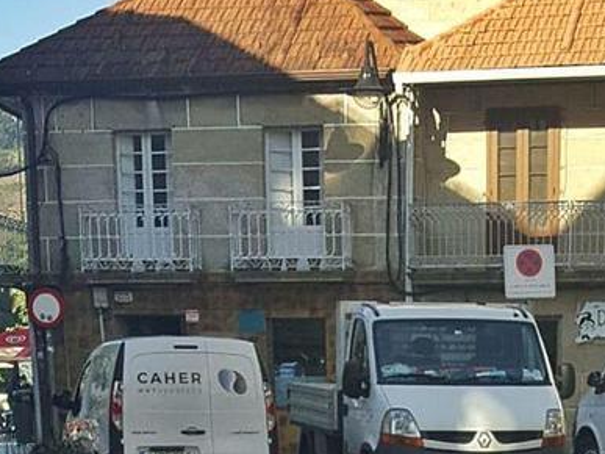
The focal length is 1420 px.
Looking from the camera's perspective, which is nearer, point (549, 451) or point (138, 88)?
point (549, 451)

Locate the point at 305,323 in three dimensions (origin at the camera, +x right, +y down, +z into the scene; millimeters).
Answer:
(55, 1647, 24340)

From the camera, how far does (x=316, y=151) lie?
965 inches

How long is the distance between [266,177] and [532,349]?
10522 mm

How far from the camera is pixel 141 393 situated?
47.3ft

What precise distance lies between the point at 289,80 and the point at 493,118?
3.54 m

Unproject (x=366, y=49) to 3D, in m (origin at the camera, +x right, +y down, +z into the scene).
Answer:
(1.05, -2.89, 23.21)

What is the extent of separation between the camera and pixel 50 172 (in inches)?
993

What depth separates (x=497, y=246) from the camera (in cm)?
2374

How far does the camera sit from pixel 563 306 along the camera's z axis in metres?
23.3

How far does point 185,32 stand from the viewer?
83.4ft

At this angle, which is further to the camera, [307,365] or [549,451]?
[307,365]

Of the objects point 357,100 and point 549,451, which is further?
point 357,100

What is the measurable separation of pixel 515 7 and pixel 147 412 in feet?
41.1

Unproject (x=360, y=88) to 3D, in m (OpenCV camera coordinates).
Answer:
(0.89, -2.13, 21.95)

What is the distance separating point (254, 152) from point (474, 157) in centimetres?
378

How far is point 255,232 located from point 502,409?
11.2m

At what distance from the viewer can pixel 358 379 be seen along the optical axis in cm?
1445

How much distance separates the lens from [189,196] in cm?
2465

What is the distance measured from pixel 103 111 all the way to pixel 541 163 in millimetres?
7599

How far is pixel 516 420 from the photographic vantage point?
13.5 metres
